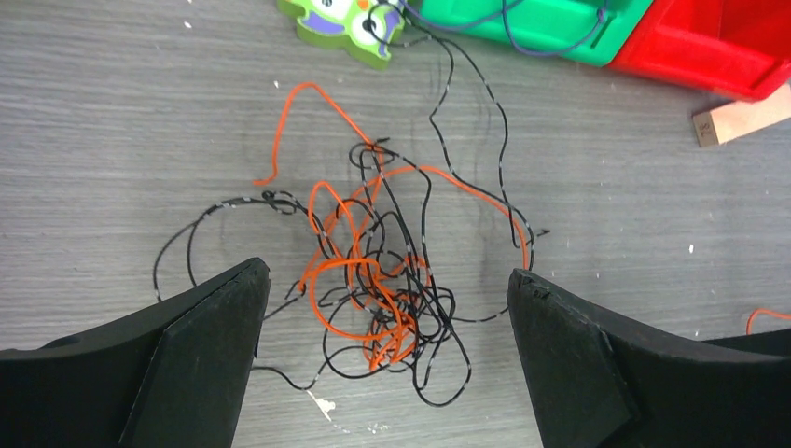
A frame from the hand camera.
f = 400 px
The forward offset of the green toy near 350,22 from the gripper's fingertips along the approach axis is 0.145 m.
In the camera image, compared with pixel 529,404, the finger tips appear higher.
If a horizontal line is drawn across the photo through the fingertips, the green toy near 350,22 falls above it.
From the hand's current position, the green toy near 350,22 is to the left.
